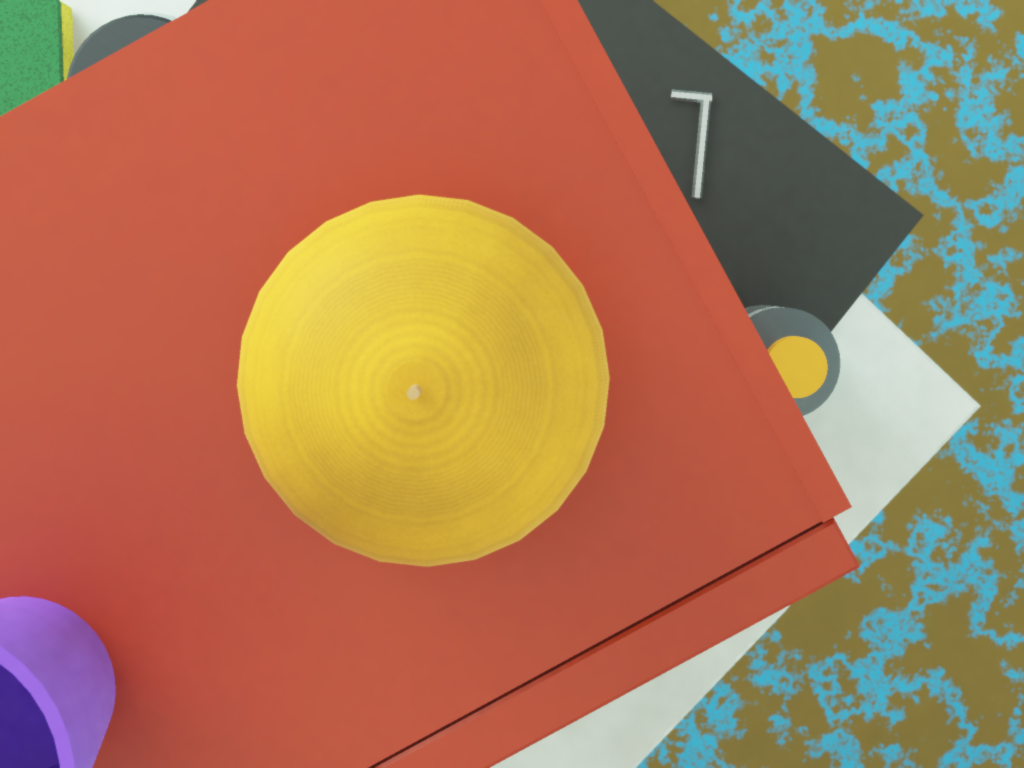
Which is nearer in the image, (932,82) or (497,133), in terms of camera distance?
(497,133)

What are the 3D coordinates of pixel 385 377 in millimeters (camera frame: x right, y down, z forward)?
(-26, -1, 403)

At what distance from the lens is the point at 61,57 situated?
41.01 inches

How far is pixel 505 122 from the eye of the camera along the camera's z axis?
477 millimetres

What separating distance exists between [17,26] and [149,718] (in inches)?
25.30

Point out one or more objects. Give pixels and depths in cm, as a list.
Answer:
- hex key (701, 136): 107.1 cm

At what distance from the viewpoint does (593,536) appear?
483 mm

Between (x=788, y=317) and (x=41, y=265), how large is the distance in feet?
1.84

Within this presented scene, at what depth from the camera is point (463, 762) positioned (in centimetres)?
48.6

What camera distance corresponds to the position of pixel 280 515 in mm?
483

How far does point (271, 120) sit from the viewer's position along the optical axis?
1.566 feet

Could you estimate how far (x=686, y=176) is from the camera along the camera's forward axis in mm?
1077

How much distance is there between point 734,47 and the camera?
5.917 feet

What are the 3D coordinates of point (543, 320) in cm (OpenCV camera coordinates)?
(0.7, -1.4, 41.3)

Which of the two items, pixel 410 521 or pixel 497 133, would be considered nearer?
pixel 410 521

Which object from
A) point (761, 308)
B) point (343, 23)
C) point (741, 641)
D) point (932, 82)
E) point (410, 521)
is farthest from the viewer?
point (932, 82)

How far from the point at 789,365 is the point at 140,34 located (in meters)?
0.36

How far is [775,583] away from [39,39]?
0.68m
